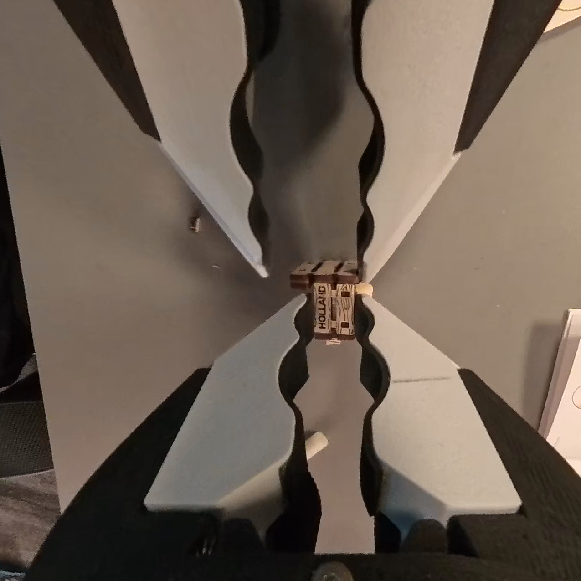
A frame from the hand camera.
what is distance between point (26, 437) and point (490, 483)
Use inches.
approx. 17.6 inches
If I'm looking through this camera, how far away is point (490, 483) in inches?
approx. 2.3 inches
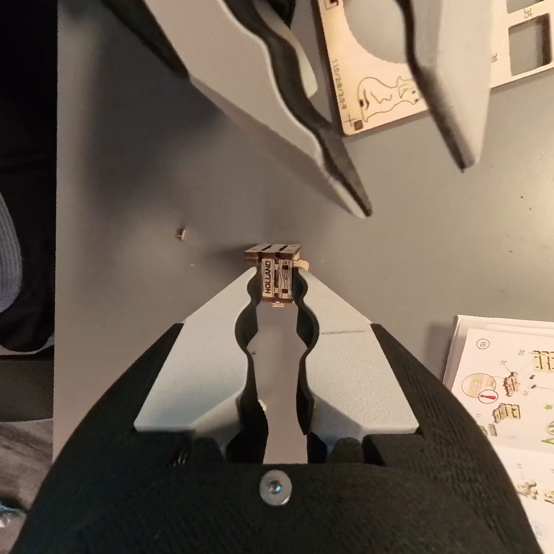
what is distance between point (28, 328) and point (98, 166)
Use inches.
approx. 11.1 inches
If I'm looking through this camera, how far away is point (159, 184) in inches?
approx. 7.1 inches
